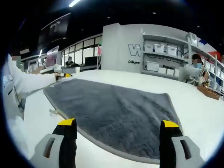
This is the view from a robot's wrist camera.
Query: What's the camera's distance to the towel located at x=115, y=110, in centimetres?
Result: 21.5 cm
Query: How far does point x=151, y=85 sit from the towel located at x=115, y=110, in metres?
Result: 0.375 m
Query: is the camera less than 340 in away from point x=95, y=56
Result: Yes
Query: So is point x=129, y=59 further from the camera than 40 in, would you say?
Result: Yes
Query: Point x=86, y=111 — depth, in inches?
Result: 8.0 in
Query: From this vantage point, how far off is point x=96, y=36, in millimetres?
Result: 3359 mm
